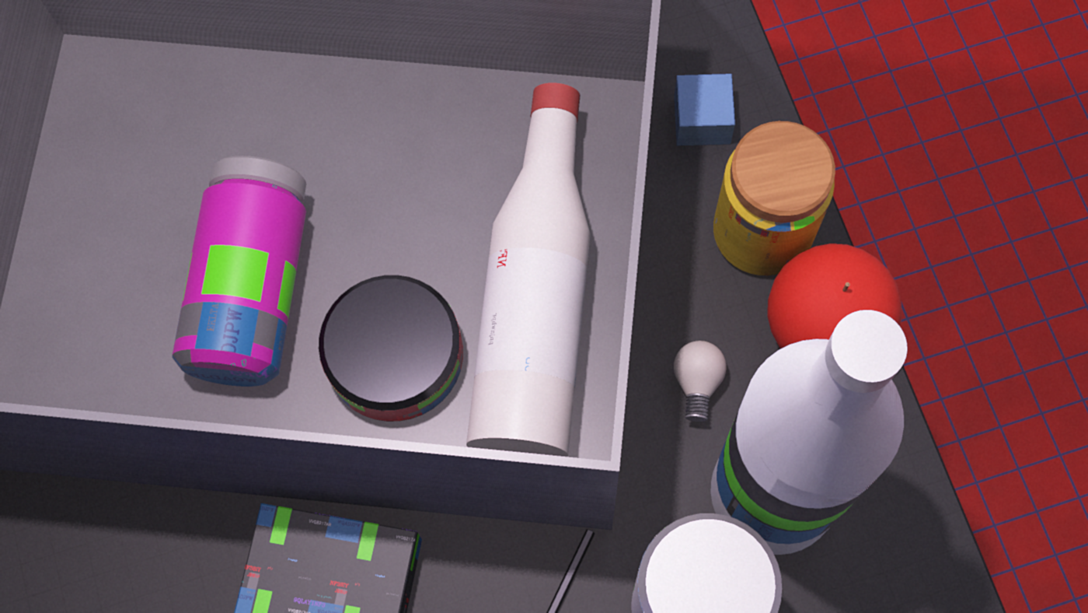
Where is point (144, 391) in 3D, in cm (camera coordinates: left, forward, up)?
(24.7, 89.3, -5.2)

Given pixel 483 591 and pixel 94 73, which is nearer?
pixel 483 591

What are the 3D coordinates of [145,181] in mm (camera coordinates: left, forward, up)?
(258, 937, 81)

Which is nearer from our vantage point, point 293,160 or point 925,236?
point 293,160

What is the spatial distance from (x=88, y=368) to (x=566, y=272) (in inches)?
12.02

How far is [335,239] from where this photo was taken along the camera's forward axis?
0.922 m

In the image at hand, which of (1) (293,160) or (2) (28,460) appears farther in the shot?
(1) (293,160)

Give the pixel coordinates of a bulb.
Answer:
[699,376]

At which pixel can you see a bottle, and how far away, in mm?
[813,432], 649 mm

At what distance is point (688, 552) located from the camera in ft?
2.452

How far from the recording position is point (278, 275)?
0.863 metres

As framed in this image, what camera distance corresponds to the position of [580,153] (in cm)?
93.6

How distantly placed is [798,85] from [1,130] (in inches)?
41.80

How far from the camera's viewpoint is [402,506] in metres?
0.857

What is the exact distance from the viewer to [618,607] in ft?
2.781

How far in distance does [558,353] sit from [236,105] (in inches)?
11.33

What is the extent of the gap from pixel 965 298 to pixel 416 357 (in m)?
0.955

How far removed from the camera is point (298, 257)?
2.913 feet

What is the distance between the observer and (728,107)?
0.914m
